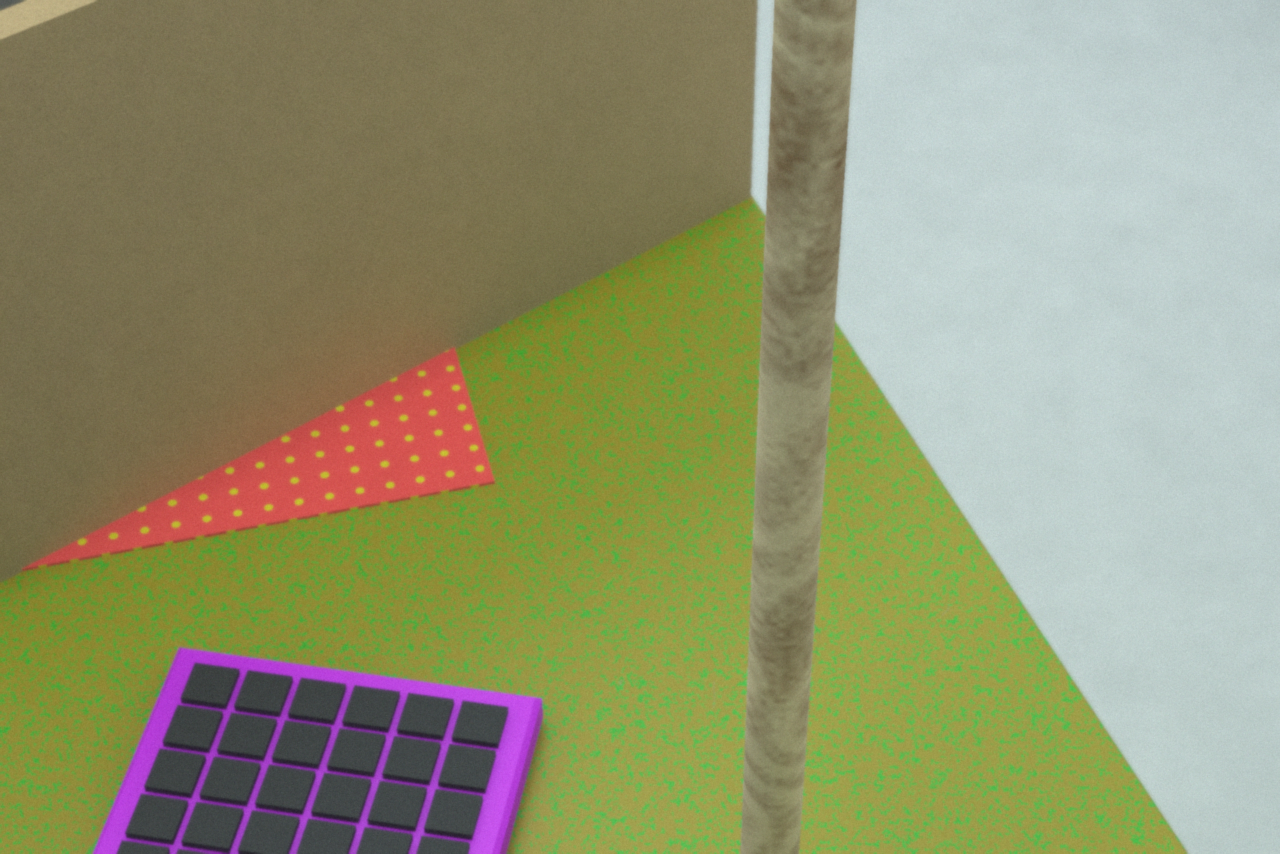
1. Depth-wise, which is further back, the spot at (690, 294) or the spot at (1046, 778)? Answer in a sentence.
The spot at (690, 294), it's more distant.
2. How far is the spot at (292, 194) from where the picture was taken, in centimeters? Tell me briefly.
Approximately 87.0 cm.
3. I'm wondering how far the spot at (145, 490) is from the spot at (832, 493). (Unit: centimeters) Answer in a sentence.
It's about 25.8 cm.
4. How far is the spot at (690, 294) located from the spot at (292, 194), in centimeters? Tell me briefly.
Around 19.7 cm.
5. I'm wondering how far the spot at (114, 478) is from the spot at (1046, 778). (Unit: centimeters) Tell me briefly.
35.4 cm
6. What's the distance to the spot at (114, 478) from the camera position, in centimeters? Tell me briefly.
Maybe 89.3 cm.
